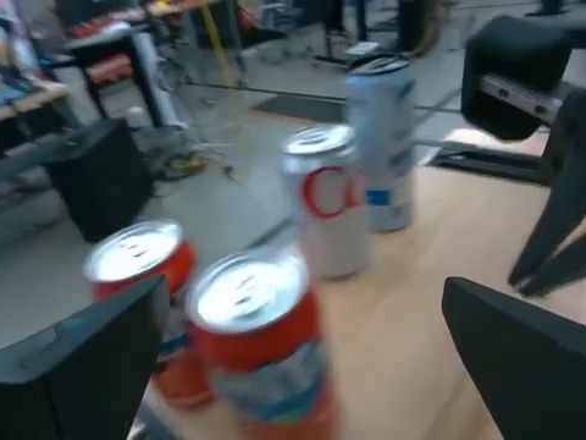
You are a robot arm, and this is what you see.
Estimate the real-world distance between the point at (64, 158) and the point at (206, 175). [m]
~0.99 metres
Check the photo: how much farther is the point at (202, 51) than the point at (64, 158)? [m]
~1.96 metres
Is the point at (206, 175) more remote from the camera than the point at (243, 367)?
yes
